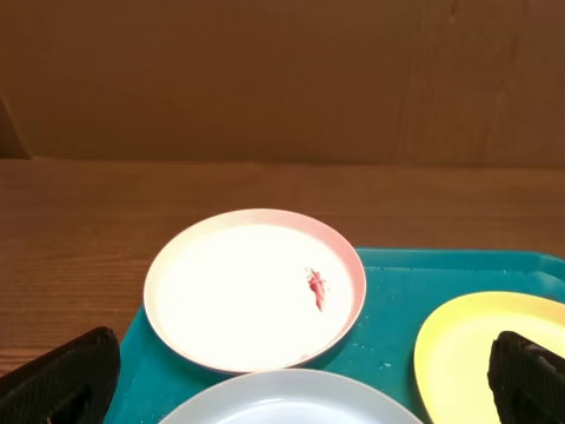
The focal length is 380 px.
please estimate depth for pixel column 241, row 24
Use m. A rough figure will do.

About 0.52 m.

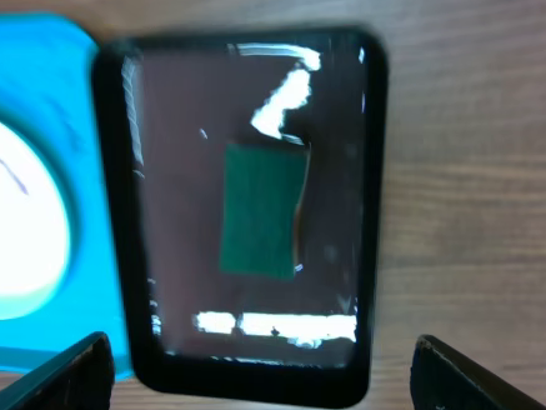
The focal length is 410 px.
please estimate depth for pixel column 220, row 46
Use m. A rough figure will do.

About 0.27 m.

